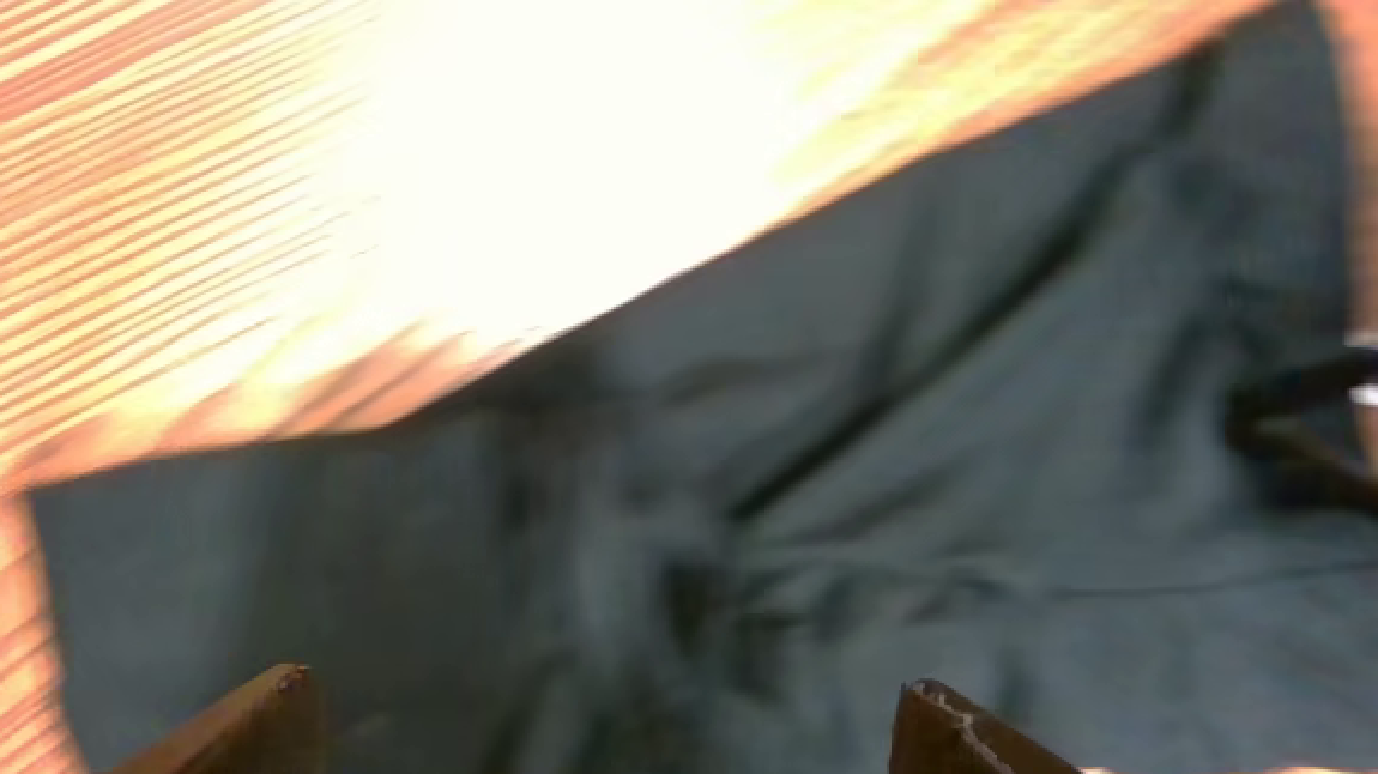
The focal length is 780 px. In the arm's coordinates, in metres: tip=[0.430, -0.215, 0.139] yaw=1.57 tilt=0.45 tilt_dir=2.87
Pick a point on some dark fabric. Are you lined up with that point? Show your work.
Dark fabric: at (859, 475)
Spot straight below the gripper: (549, 533)
Gap right in the picture ≈ 0.098 m
Gap up in the picture ≈ 0.017 m
Picture right, in the arm's axes = (cos(yaw), sin(yaw)) = (cos(1.57), sin(1.57)) = (0.001, 1.000)
Picture up, in the arm's axes = (-sin(yaw), cos(yaw)) = (-1.000, 0.001)
Move = gap right · picture right + gap up · picture up = 0.098 · (0.001, 1.000) + 0.017 · (-1.000, 0.001) = (-0.017, 0.098) m
New position = tip + move = (0.430, -0.215) + (-0.017, 0.098) = (0.413, -0.117) m
Length of the move = √((-0.017)² + 0.098²) = 0.099 m
Lined up (within 0.02 m)? 0.099 ≥ 0.02, so no
